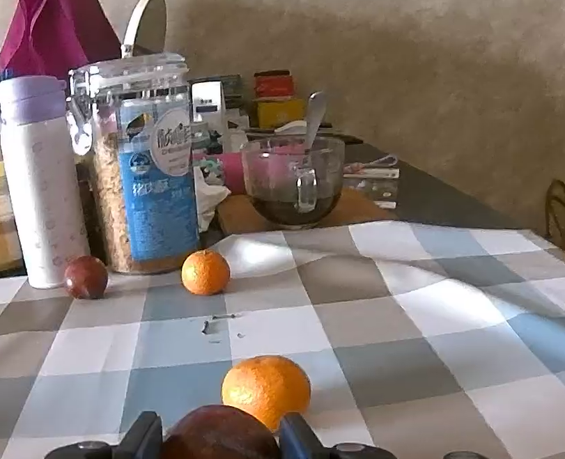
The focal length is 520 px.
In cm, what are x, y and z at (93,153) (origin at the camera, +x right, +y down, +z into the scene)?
(-16.2, -6.9, 42.8)

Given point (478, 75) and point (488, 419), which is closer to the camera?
point (488, 419)

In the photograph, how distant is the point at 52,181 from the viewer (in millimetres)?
416

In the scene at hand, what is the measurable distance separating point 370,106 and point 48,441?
4.887 feet

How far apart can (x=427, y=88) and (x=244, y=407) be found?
5.040 ft

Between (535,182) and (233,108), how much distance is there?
3.578 feet

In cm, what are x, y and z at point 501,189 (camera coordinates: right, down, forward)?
(76.9, -15.5, 171.0)

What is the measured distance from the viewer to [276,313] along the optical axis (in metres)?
0.370

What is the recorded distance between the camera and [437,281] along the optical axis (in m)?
0.393

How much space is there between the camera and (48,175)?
41.2 centimetres

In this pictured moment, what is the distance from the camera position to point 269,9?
1461 mm

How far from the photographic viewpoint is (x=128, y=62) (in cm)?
39.8

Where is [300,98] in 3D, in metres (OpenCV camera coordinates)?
(0.057, -0.382, 1.485)

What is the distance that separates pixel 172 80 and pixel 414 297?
26.2 centimetres

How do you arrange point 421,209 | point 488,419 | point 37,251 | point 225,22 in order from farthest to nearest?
point 225,22 → point 421,209 → point 37,251 → point 488,419

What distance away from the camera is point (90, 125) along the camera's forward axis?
397mm

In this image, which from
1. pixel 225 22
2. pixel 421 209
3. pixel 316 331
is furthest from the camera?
pixel 225 22

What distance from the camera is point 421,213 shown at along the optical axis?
1.931 ft

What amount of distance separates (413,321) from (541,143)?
1620mm

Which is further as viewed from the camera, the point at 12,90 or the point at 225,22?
the point at 225,22

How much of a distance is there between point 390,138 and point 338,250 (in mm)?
1231

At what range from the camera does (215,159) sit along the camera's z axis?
66.6 centimetres

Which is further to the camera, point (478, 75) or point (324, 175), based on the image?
point (478, 75)
